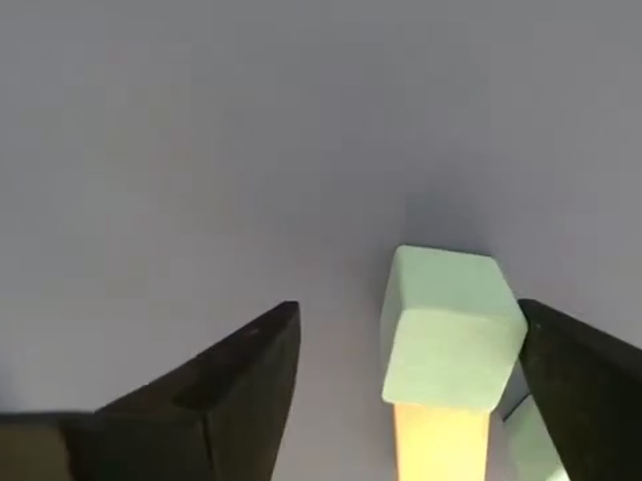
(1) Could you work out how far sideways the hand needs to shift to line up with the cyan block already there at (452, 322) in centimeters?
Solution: 1 cm right
